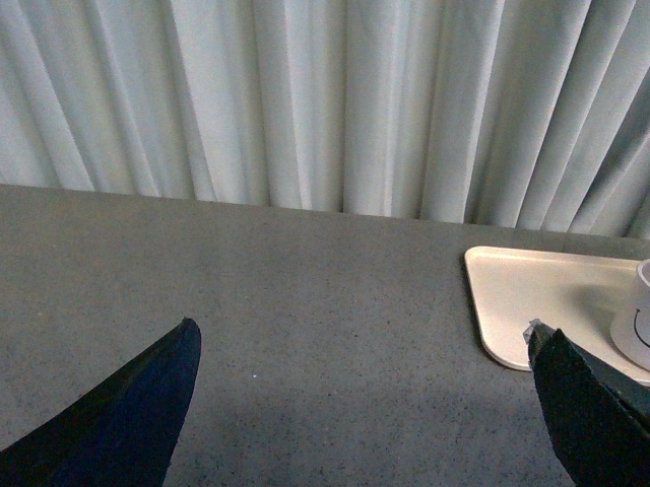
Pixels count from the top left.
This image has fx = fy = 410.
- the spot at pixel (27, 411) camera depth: 13.9 in
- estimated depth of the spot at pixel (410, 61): 22.3 in
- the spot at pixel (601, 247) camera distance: 24.3 in
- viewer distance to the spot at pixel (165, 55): 23.8 in
